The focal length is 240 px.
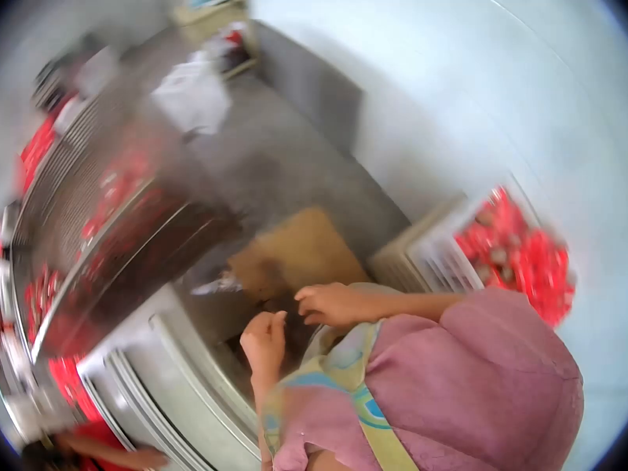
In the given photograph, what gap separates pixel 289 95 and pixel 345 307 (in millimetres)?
1389

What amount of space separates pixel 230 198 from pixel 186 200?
27.50 inches

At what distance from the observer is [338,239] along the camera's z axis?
131.4 centimetres

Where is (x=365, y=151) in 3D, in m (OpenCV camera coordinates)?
(0.288, -0.471, 1.277)

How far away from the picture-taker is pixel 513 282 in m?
0.456

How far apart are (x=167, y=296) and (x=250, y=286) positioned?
74.6cm

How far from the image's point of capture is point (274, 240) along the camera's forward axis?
4.310 ft

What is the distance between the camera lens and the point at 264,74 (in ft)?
4.593

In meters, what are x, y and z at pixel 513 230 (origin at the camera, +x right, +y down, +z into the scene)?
(0.531, -0.008, 0.480)

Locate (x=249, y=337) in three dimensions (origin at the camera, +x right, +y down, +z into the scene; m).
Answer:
(-0.104, 0.164, 0.356)

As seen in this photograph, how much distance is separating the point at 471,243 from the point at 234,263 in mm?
1136

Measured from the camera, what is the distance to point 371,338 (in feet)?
0.905

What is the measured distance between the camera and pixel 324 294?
0.407m

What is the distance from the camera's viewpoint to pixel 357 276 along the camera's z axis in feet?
4.213

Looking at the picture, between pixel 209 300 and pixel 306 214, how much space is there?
0.738 m

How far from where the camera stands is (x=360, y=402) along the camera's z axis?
17.5cm

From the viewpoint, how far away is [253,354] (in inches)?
13.90
